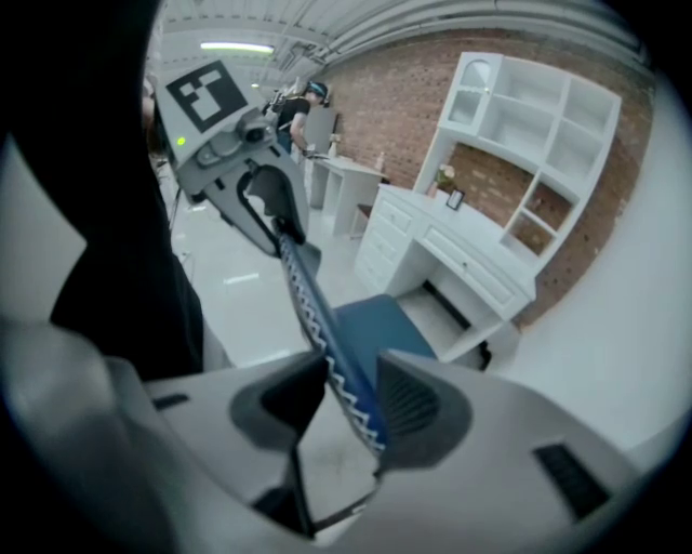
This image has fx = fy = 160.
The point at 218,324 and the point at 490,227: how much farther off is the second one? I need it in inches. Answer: roughly 4.7 in
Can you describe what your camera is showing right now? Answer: A fisheye view shows two grey grippers holding a blue strip with a white zigzag pattern, in a room with white desks, a brick-look wall and a person in the background.
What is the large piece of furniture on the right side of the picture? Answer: It is a white desk with drawers and a shelved hutch on top.
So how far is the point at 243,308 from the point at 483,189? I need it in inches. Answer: roughly 74.3 in
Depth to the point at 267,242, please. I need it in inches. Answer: roughly 6.1 in
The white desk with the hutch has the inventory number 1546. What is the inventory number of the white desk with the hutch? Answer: The inventory number of that desk is 1546.
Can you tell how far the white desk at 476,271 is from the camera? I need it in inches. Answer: roughly 24.0 in
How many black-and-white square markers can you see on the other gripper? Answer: One marker.
